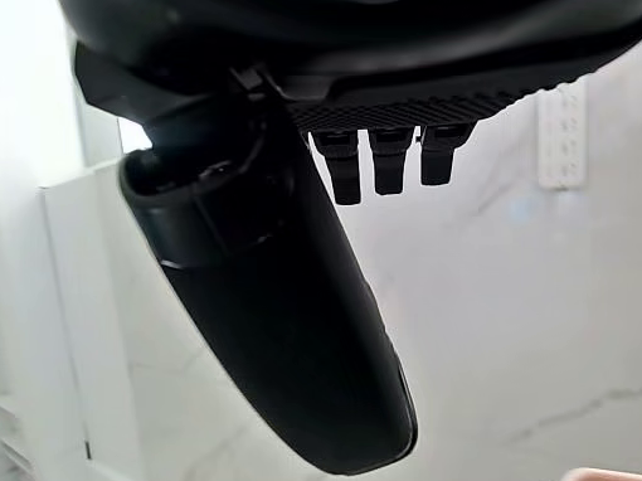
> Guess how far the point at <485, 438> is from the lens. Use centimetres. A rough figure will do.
80 cm.
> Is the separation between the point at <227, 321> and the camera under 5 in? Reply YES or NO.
YES.
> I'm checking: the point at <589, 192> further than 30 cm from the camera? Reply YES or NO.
YES.
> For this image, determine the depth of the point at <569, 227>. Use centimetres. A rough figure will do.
66 cm.
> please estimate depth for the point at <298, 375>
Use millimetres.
77 mm.
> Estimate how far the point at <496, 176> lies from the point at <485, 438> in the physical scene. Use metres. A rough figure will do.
0.54 m.
